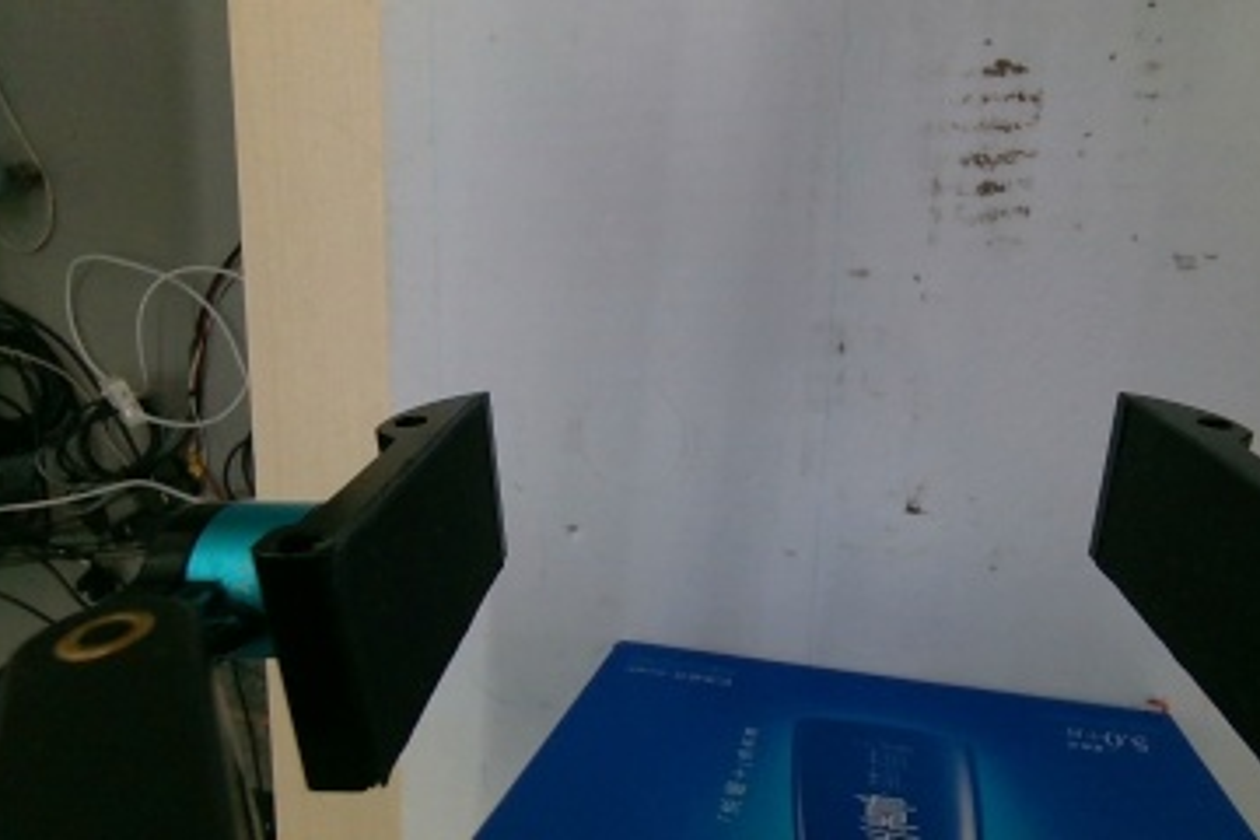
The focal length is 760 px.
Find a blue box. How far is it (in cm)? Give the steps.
Pixel: (866, 750)
Edge pixels: (547, 741), (1184, 741)
Apparent size = 1184 - 547 = 637 px
True size ≈ 25.2 cm
Distance = focal length × true size / apparent size = 760 × 25.2 / 637 = 30.1 cm
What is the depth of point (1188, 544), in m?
0.09
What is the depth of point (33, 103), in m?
1.09
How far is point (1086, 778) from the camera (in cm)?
27.7
